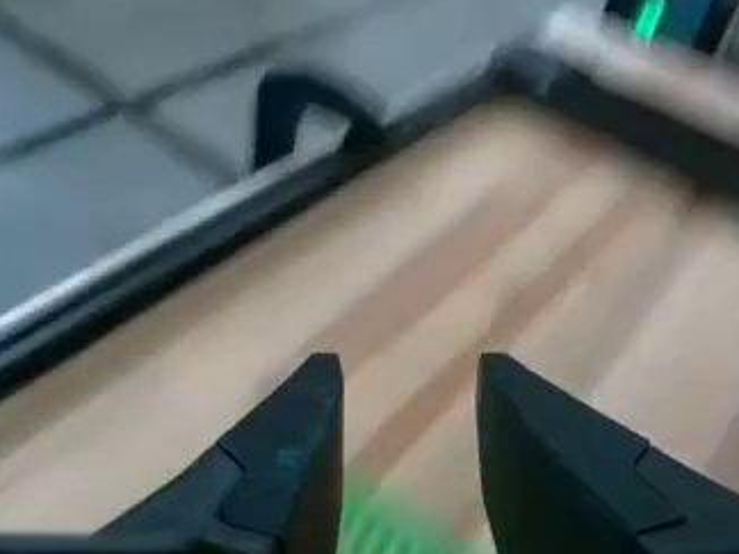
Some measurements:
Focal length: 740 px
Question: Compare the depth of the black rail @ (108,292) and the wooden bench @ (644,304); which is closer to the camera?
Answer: the black rail

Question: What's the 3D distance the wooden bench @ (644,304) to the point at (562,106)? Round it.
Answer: 19 centimeters

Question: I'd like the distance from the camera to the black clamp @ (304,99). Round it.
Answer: 46 centimeters

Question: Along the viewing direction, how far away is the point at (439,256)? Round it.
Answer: 42 centimeters

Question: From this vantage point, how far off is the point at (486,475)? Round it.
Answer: 10 centimeters

